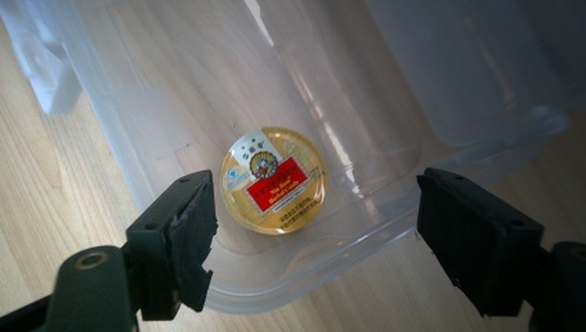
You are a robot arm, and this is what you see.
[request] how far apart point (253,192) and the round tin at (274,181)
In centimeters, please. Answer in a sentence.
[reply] My estimate is 1.5 cm.
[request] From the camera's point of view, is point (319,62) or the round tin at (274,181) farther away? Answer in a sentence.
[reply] I'd go with point (319,62).
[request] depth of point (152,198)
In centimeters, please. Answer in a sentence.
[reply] It's about 20.3 cm away.
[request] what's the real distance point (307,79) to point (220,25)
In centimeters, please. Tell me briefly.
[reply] 7.8 cm or so.
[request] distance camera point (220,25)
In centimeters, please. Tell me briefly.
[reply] Close to 22.9 cm.
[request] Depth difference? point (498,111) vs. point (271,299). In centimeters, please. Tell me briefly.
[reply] Around 5.0 cm, I think.
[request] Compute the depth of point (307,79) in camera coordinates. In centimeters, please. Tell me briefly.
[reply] Approximately 23.3 cm.
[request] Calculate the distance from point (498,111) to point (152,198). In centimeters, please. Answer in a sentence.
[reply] They're about 28.5 cm apart.
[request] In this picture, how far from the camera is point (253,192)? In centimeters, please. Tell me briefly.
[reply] 19.3 cm from the camera.
